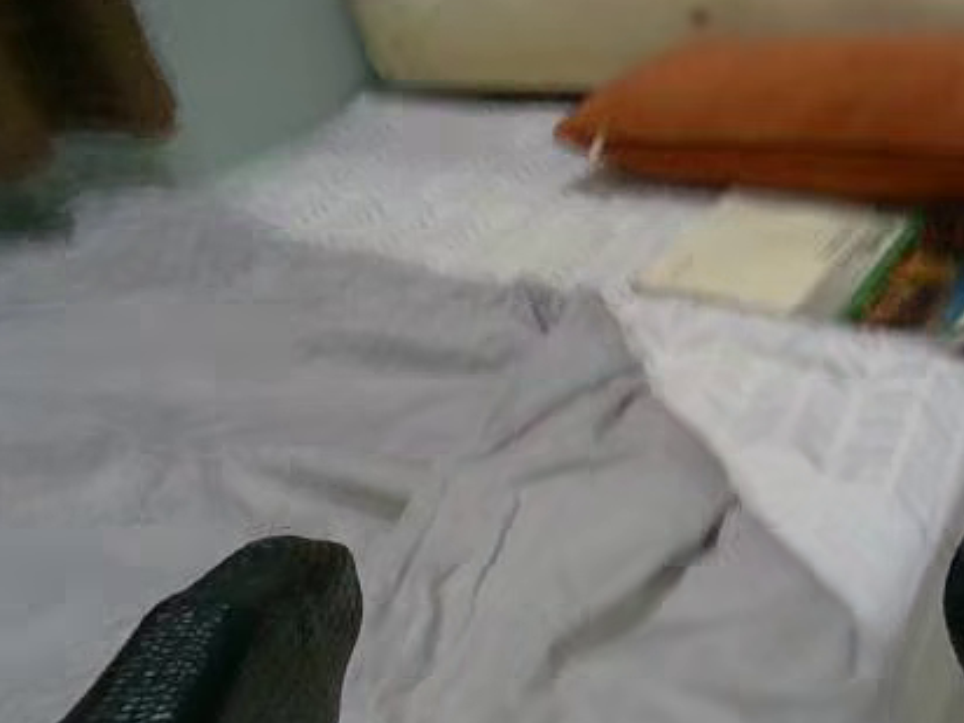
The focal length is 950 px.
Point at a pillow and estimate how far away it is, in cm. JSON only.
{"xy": [806, 139], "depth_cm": 80.4}
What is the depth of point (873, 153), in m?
0.784
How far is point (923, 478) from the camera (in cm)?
56.1
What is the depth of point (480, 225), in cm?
89.5
